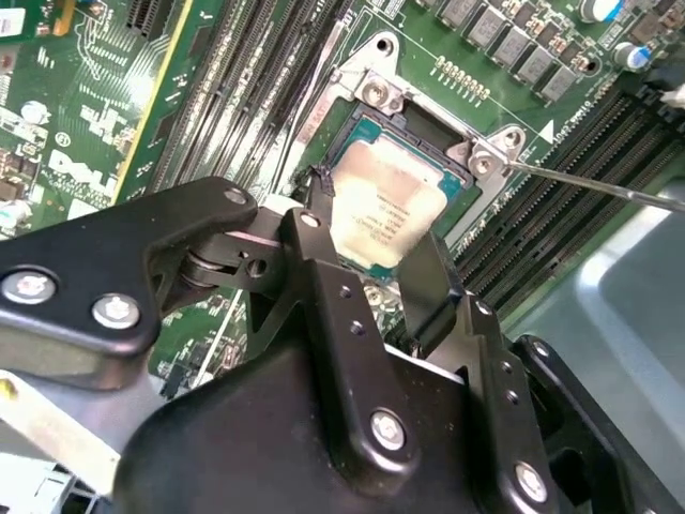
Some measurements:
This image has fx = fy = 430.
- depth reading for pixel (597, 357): 15.6 centimetres
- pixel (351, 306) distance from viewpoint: 8.6 centimetres
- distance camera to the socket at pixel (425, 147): 15.1 centimetres
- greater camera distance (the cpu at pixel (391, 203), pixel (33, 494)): Pixel (33, 494)
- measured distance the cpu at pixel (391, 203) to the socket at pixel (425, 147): 2.4 centimetres
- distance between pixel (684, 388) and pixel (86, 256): 16.3 centimetres
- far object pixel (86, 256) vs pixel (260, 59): Pixel (260, 59)
